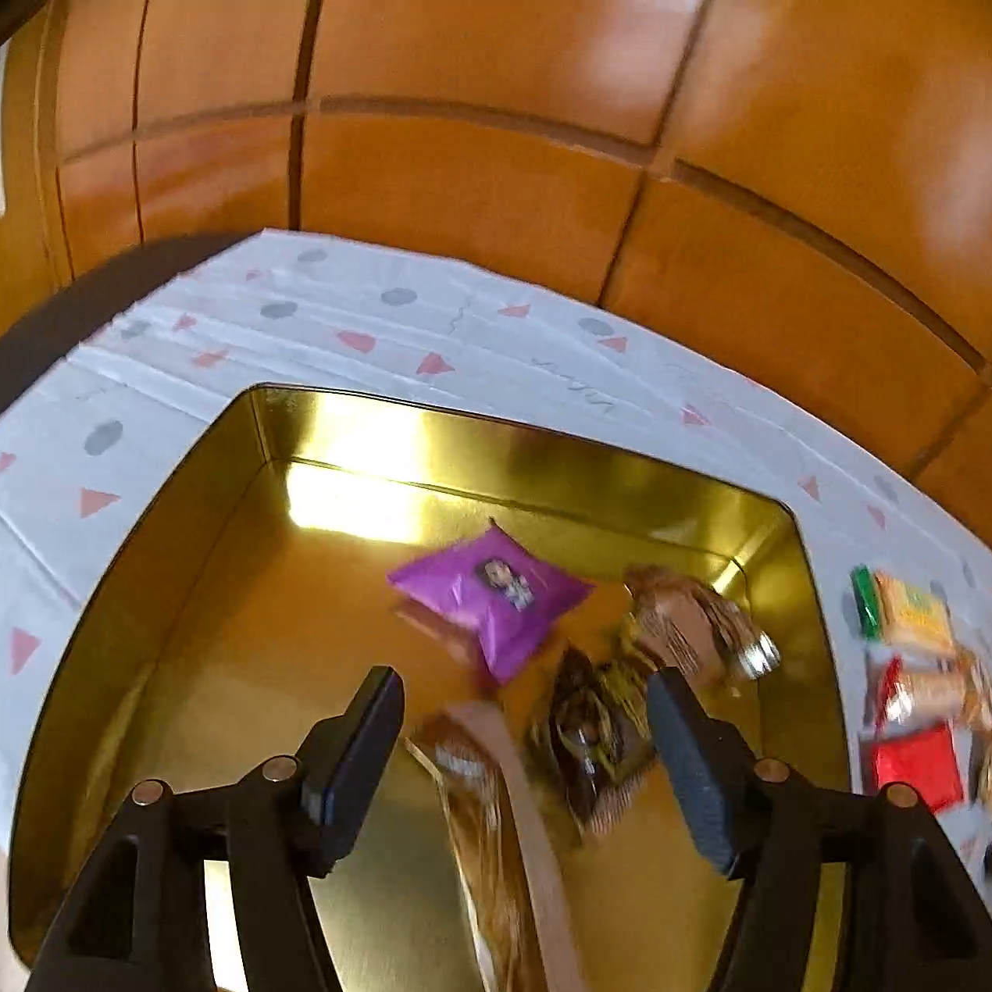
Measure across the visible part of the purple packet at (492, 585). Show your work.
Actual size ≈ 5.3 cm
Edge pixels: (449, 546), (548, 636)
Size in pixels = sqrt((548 - 449)^2 + (636 - 546)^2) = 134 px
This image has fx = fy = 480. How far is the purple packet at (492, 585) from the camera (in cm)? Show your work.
Distance from the camera = focal length * actual size / size in pixels = 480 * 5.3 / 134 = 19.0 cm
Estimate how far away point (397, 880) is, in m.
0.134
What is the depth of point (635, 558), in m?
0.236
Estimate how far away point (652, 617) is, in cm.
17.9
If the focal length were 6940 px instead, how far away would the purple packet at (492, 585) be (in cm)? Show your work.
Distance from the camera = focal length * actual size / size in pixels = 6940 * 5.3 / 134 = 274.5 cm
